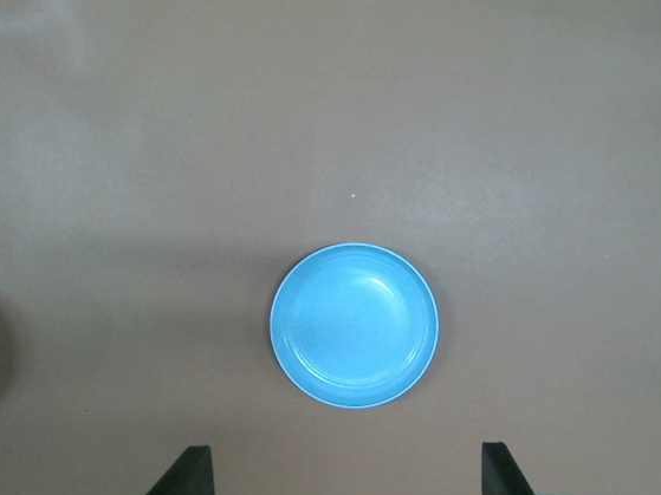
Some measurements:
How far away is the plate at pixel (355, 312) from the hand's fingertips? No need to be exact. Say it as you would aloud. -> Thirty-nine centimetres.
